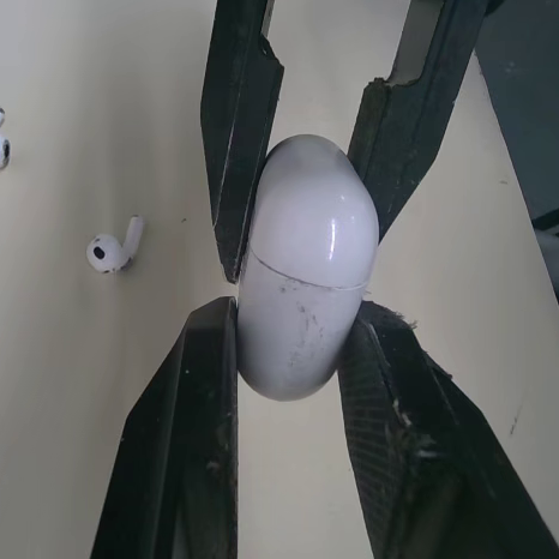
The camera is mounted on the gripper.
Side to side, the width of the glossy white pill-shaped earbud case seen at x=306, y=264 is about 2.1 centimeters.
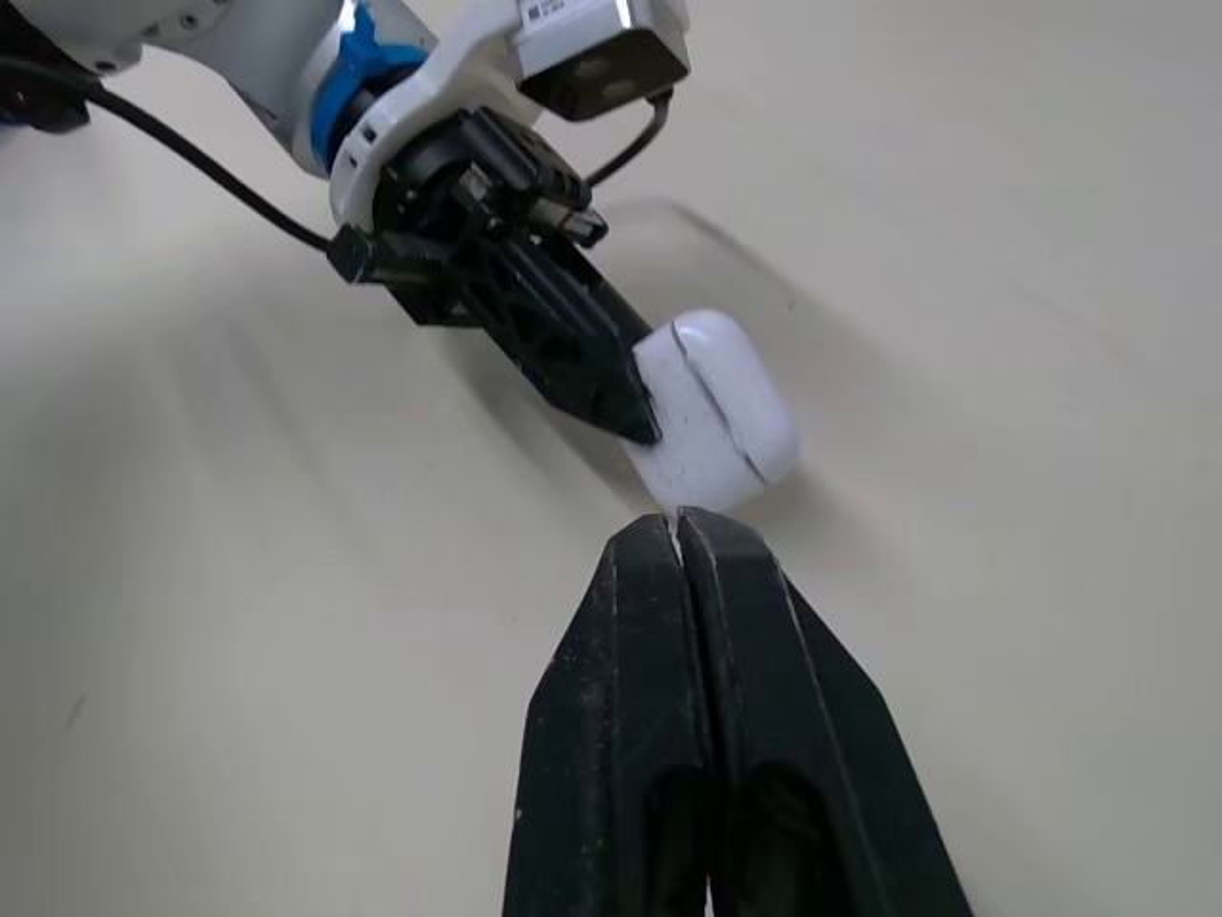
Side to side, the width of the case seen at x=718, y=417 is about 4.2 centimeters.
